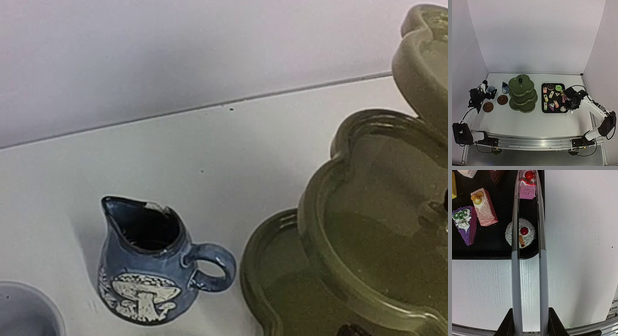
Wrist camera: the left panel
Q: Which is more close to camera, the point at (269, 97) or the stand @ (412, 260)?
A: The stand @ (412, 260) is in front.
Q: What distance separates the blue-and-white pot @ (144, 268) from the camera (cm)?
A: Somewhere near 29.4 centimetres.
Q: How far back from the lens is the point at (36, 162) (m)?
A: I'd estimate 0.455 metres.
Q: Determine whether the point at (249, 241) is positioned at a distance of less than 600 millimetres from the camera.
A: Yep
